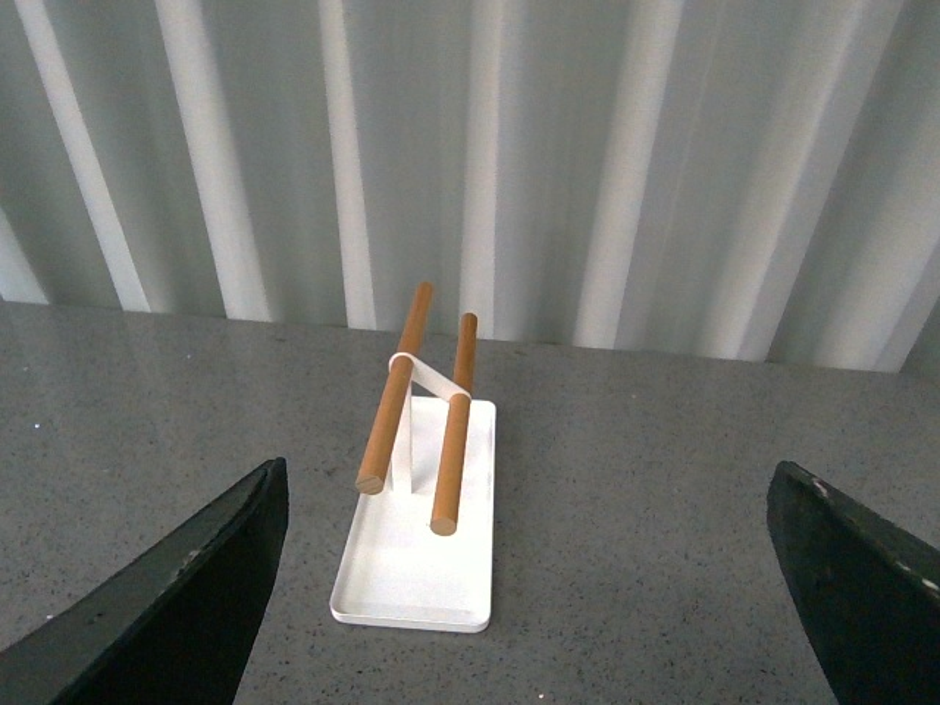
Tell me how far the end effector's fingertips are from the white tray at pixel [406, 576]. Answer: The white tray is 34.5 centimetres away.
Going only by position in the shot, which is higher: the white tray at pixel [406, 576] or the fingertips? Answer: In the shot, the fingertips appear higher than the white tray at pixel [406, 576].
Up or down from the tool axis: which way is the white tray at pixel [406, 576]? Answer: Go down.
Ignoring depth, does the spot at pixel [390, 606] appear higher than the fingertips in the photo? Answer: No.
